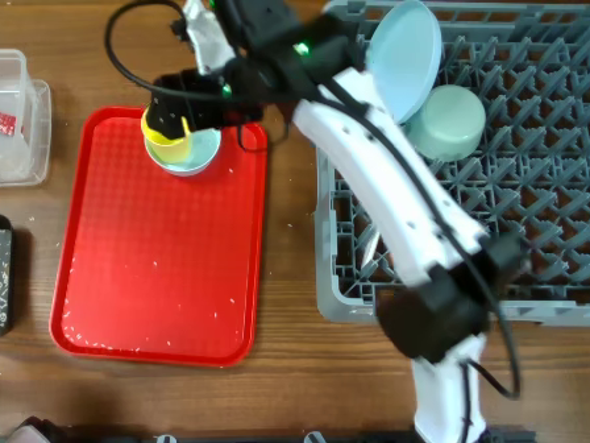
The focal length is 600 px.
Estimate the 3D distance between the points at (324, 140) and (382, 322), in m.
0.181
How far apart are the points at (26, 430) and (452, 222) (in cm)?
49.9
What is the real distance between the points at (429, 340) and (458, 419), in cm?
19.4
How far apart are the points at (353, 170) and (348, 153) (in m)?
0.016
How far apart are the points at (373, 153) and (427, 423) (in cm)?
34.7
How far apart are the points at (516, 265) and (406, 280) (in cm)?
8.4
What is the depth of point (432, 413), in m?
0.636
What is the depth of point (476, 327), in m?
0.528
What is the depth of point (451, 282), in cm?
45.6
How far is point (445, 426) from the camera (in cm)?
62.8
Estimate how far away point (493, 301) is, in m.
0.497
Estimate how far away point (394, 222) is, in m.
0.478
